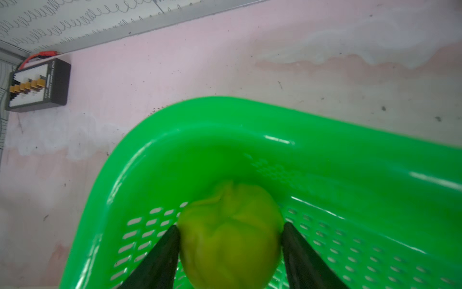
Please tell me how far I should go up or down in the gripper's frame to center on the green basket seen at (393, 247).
1.9 centimeters down
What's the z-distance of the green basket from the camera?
10.7 centimeters
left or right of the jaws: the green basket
right
